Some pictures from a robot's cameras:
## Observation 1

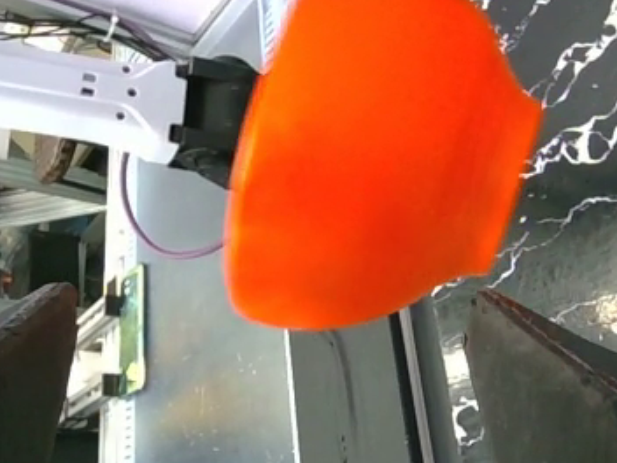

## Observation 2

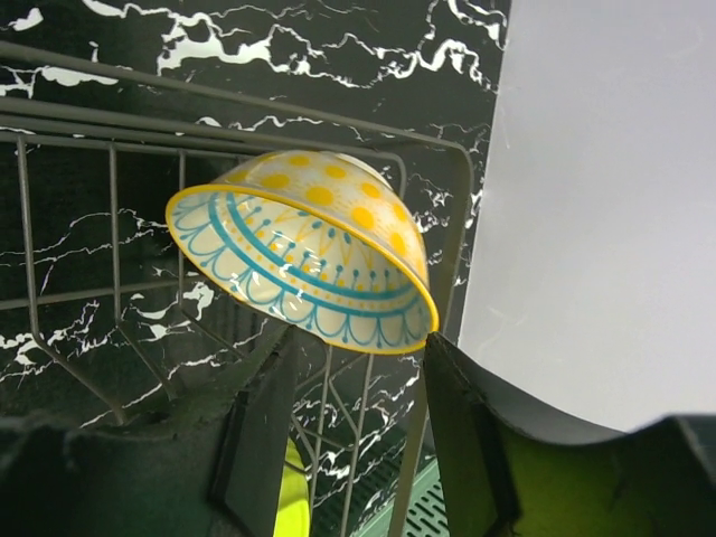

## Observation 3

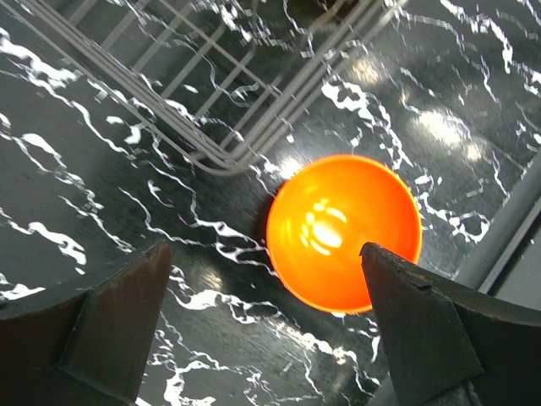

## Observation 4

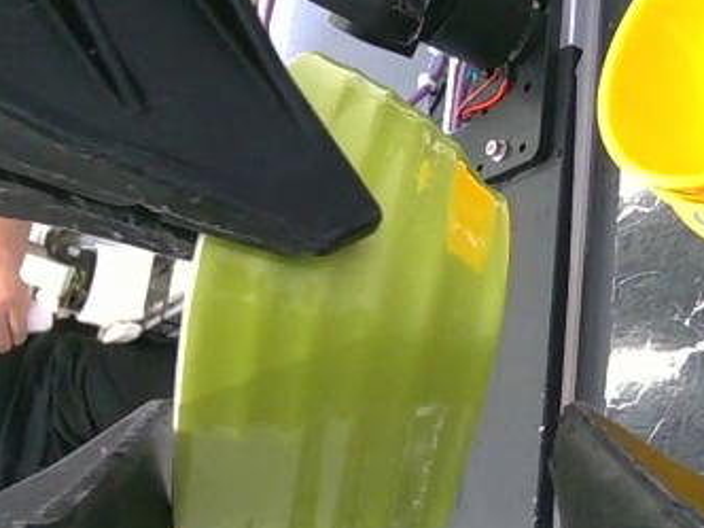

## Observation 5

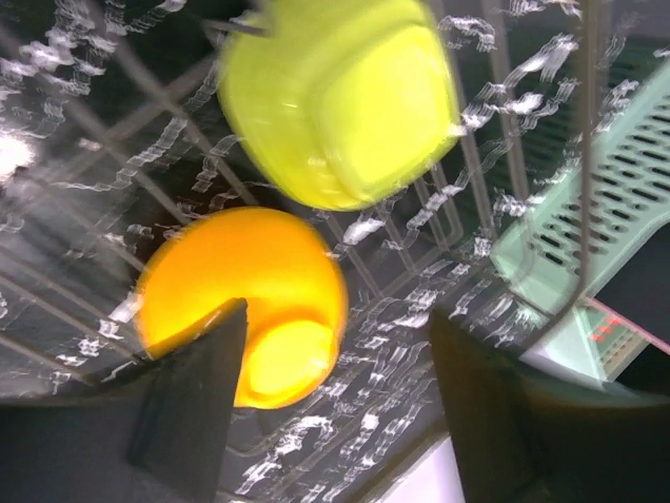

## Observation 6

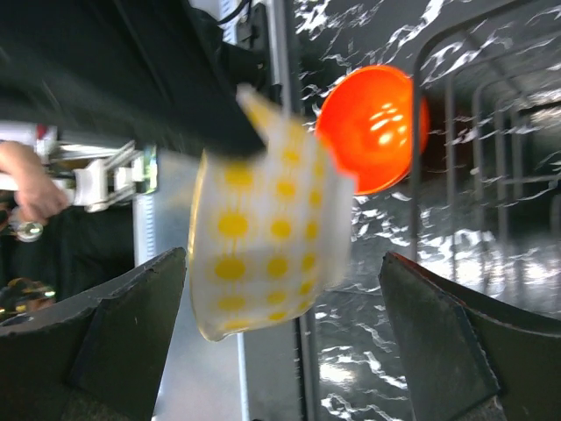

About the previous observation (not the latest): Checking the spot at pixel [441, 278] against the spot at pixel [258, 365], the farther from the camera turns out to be the spot at pixel [441, 278].
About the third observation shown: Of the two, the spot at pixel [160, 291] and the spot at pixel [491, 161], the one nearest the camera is the spot at pixel [160, 291].
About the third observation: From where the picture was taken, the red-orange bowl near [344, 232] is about 0.266 metres away.
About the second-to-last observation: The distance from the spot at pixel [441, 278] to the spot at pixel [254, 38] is 0.265 metres.
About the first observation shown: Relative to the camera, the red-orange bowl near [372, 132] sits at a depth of 0.144 metres.
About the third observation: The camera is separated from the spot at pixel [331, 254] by 0.264 metres.
